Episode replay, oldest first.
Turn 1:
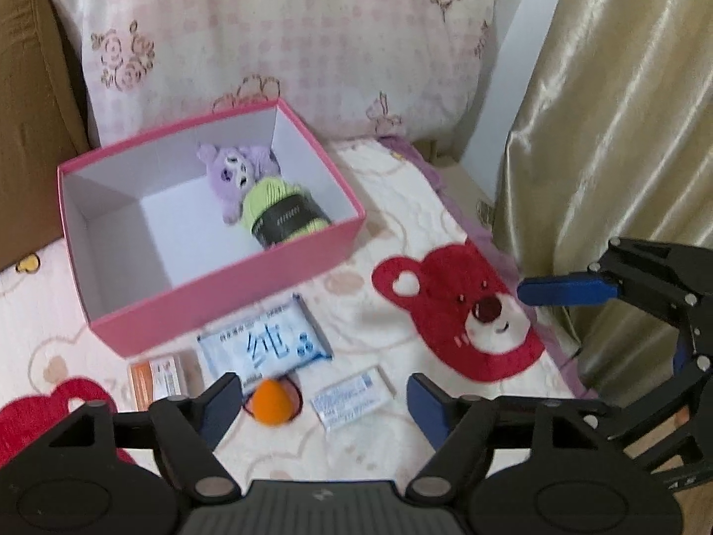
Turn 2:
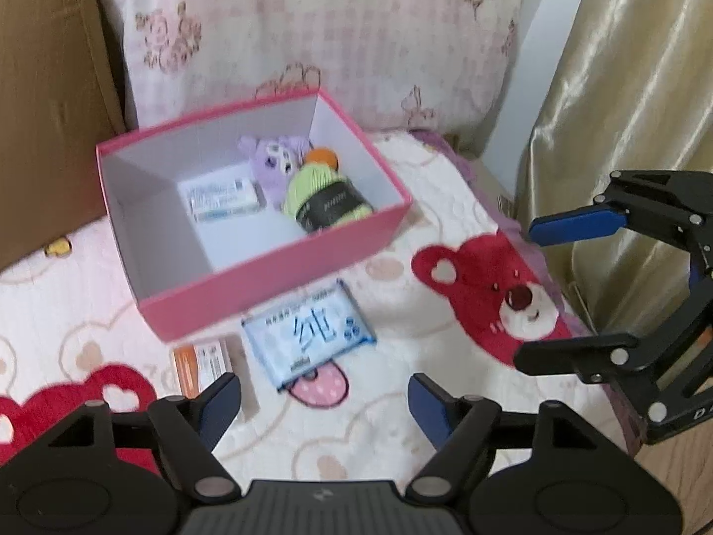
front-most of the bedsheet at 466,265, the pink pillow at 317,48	the pink pillow
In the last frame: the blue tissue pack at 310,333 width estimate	8.2 centimeters
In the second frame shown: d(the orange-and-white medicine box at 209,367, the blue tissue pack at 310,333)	11.2 centimeters
